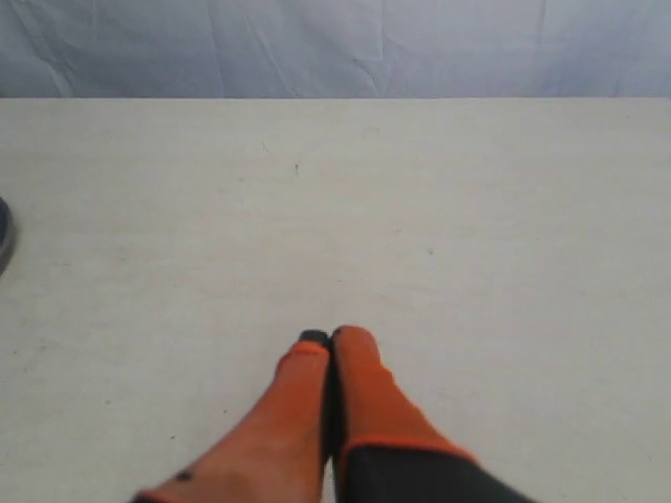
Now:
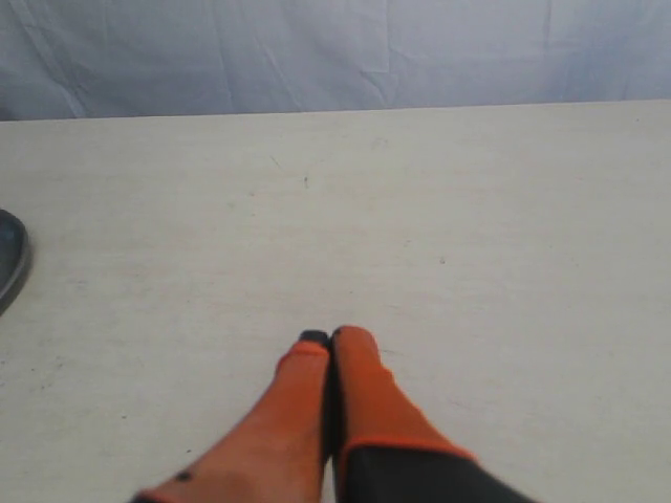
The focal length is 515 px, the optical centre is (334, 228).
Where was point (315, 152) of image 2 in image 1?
[306, 139]
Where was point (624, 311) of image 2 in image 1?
[610, 306]
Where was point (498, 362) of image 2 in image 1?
[485, 354]
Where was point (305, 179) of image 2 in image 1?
[296, 167]
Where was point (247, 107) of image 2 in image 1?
[239, 92]
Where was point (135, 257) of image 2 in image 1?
[122, 240]
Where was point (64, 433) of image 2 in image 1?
[46, 417]
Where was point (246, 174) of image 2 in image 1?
[237, 160]
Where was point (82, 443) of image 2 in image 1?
[64, 428]
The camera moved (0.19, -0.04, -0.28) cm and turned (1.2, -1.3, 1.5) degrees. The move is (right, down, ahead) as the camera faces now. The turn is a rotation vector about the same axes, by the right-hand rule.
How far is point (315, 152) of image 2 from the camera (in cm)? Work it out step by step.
Same point in image 1: (306, 139)
Lens distortion: small
Without the rotation = (306, 139) rotated by (-1.2, 1.3, -1.5) degrees = (316, 151)
Shift in x = 316 - 315 = 1 px, too small to triangulate
Depth ≈ 57.1 cm
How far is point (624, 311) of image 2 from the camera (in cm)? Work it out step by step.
Same point in image 1: (610, 306)
Lens distortion: small
Without the rotation = (610, 306) rotated by (-1.2, 1.3, -1.5) degrees = (628, 311)
Shift in x = 628 - 624 = 4 px, too small to triangulate
Depth ≈ 34.5 cm
